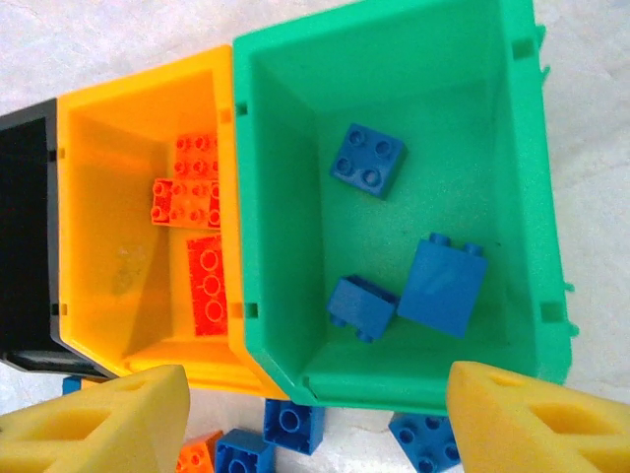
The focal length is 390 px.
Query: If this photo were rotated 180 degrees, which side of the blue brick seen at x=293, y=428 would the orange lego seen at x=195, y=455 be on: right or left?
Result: right
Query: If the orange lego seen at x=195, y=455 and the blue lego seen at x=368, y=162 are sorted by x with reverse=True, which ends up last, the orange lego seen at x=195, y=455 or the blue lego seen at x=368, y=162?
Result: the orange lego
